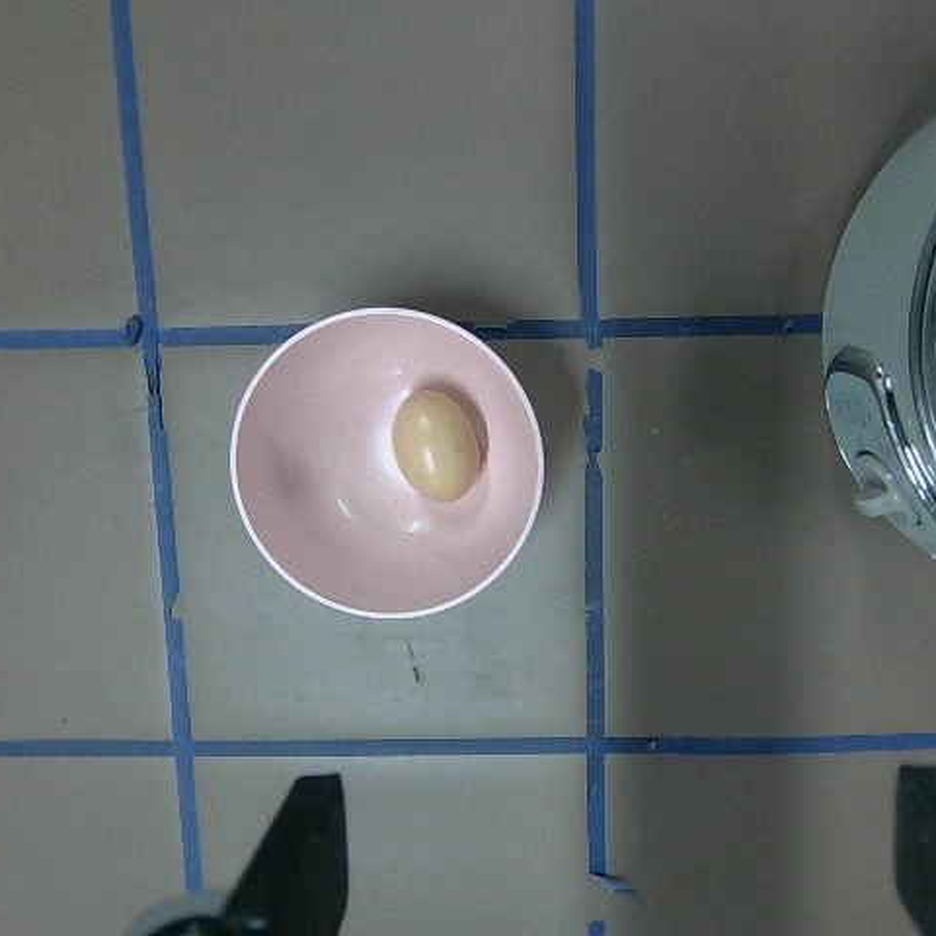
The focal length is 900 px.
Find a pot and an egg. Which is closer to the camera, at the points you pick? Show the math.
Pot: pixel (870, 390), depth ≈ 38.5 cm
Egg: pixel (437, 443), depth ≈ 45.9 cm
Comparison: 38.5 < 45.9
Answer: pot
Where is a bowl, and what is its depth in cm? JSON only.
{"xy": [324, 507], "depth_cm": 48.4}
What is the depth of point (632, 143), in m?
0.47
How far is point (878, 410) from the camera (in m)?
0.38
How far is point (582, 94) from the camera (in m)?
0.46
